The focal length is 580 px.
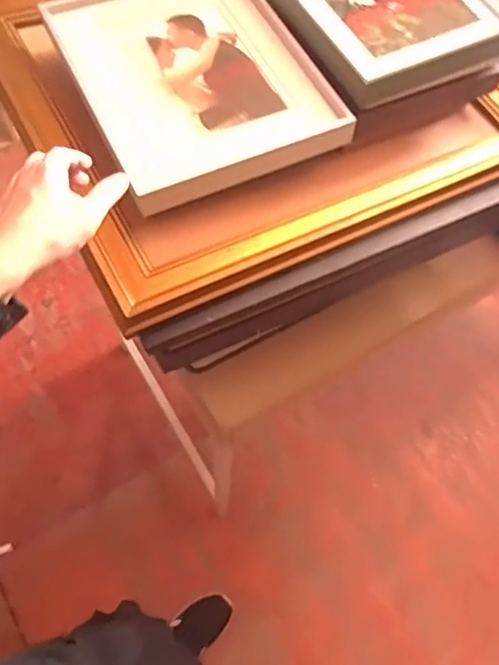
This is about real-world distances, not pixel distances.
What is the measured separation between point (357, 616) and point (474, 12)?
1288 mm

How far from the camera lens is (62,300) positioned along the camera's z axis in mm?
1819

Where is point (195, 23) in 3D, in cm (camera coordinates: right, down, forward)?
(-6.3, -36.7, 69.1)

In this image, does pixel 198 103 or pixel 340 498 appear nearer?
pixel 198 103

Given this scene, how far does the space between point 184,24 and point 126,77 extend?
0.12 meters

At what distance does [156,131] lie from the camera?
23.57 inches

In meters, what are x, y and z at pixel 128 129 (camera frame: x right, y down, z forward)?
(-0.120, -0.204, 0.592)

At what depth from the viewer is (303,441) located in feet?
5.25

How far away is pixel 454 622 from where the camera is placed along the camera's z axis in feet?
4.58

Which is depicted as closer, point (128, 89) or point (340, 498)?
point (128, 89)

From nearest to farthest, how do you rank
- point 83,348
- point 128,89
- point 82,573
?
point 128,89
point 82,573
point 83,348

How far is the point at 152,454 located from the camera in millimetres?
1611

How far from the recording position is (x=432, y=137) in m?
0.71

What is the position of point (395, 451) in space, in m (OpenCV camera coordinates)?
(0.409, 0.332, 1.586)

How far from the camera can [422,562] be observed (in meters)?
1.46

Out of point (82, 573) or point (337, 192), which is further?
point (82, 573)

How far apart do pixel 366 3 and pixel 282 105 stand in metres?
0.18

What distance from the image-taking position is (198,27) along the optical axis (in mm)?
687

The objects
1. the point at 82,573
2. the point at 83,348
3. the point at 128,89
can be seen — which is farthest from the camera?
the point at 83,348

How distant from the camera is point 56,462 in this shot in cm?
157.3

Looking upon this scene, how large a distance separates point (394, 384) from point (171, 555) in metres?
0.75

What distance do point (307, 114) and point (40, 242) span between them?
325 mm

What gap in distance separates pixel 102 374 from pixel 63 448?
21.8 cm
